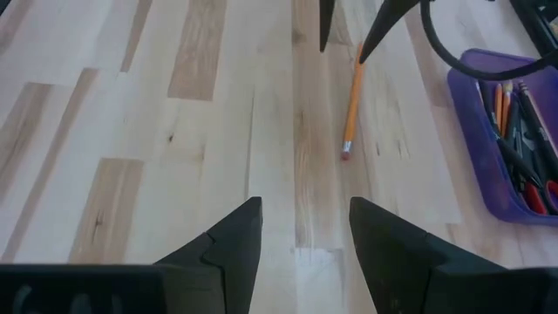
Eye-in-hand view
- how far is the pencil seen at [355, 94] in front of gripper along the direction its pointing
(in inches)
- 9.7 inches
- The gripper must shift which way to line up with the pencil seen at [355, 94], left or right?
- right
